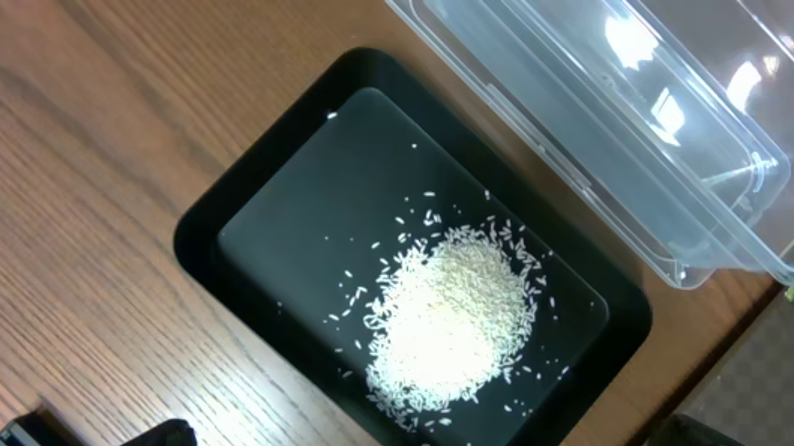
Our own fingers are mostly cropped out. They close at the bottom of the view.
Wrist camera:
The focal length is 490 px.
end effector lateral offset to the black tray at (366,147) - left: 39 millimetres
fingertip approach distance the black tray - 281 millimetres
